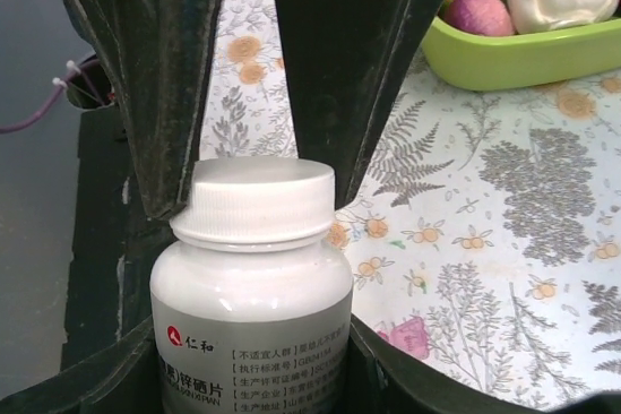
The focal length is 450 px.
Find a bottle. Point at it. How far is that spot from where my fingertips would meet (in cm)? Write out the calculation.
Where the fingertips would meet: at (255, 317), depth ~ 14.9 cm
Bottle: at (252, 289), depth ~ 9.3 cm
Ahead = object depth - fingertip depth = 9.3 - 14.9 = -5.6 cm
Right of the fingertips ~ 0.0 cm
Down from the fingertips ~ -1.3 cm
Total distance = sqrt(ahead**2 + right**2 + down**2) = sqrt((-5.6)**2 + 0.0**2 + (-1.3)**2) = 5.7 cm
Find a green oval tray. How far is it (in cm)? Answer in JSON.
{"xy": [471, 62], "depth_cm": 36.9}
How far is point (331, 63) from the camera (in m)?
0.103
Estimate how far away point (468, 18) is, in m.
0.359
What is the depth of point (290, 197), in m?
0.091
